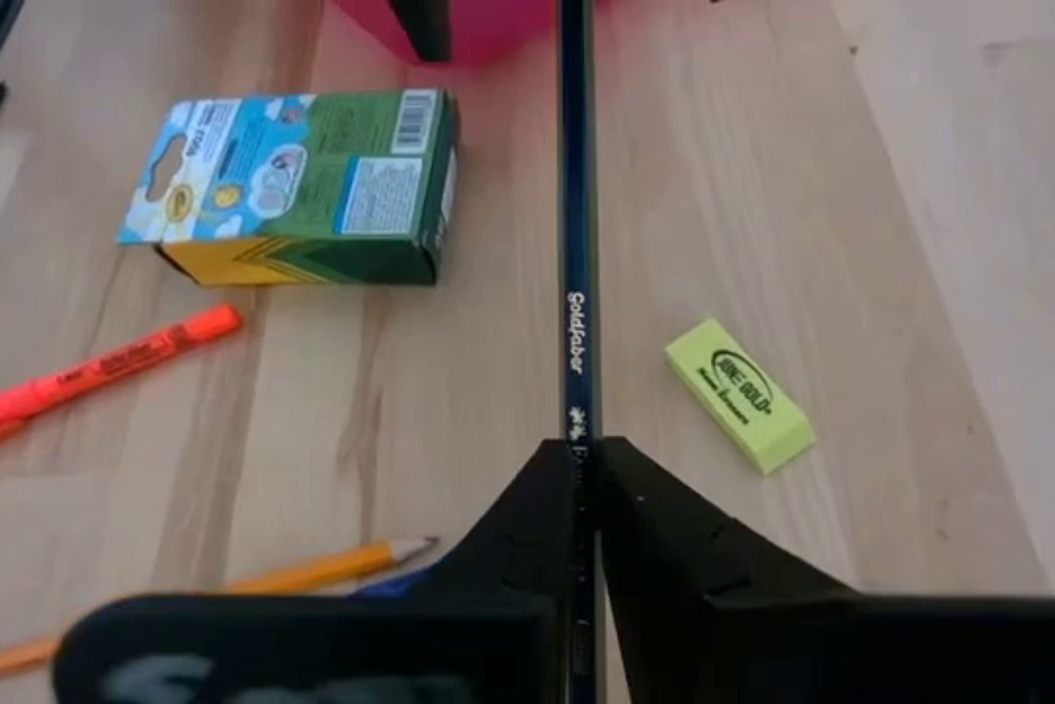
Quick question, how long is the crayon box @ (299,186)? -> Around 12.1 cm.
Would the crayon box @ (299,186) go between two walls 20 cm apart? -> Yes.
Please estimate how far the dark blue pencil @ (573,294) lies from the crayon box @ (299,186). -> Around 15.2 cm.
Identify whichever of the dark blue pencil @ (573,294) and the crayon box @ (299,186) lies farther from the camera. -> The crayon box.
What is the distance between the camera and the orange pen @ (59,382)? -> Around 22.7 cm.
